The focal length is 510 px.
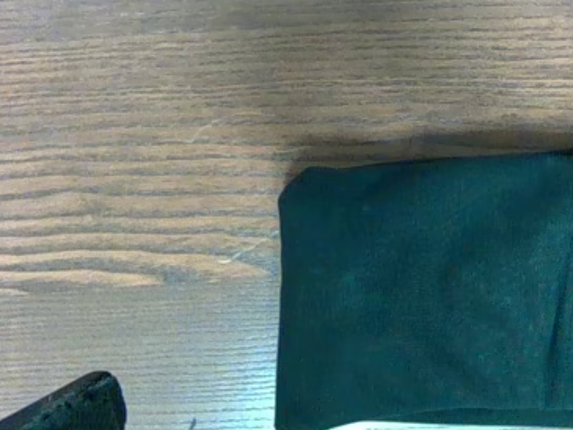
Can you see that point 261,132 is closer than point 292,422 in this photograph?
No

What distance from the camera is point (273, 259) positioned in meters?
0.291

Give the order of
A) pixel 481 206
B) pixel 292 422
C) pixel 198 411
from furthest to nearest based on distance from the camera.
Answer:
pixel 198 411 → pixel 292 422 → pixel 481 206

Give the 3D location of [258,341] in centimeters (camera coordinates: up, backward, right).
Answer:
(-7.0, -29.0, -1.5)

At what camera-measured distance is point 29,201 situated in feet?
1.024

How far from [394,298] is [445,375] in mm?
47

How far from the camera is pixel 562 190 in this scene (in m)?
0.241

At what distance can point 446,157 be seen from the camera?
0.280 metres

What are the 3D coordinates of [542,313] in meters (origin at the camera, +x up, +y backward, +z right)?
(-0.051, -0.248, 0.133)

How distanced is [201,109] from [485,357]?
207 millimetres

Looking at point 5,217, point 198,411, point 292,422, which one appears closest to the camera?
point 292,422

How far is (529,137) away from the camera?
0.902 feet

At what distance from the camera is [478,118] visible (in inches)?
11.01

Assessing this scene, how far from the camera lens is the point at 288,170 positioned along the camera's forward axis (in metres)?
0.293

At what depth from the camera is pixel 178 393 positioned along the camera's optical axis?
294mm

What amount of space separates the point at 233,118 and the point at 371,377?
0.530ft

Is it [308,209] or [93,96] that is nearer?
[308,209]

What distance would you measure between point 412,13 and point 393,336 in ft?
0.602

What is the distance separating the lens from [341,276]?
0.262 m

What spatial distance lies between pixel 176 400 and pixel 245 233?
10.0 cm

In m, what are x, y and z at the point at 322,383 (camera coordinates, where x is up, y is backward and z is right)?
(-0.087, -0.264, 0.019)

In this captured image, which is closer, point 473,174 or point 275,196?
point 473,174

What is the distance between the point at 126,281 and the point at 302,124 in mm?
132
